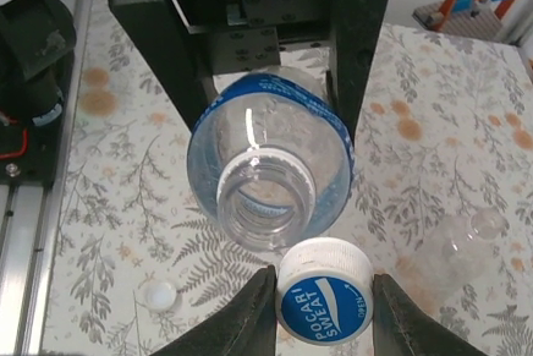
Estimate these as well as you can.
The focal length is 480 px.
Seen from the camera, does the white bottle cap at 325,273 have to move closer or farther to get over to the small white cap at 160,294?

farther

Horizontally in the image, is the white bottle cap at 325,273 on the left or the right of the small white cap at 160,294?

right

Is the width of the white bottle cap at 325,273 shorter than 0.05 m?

yes

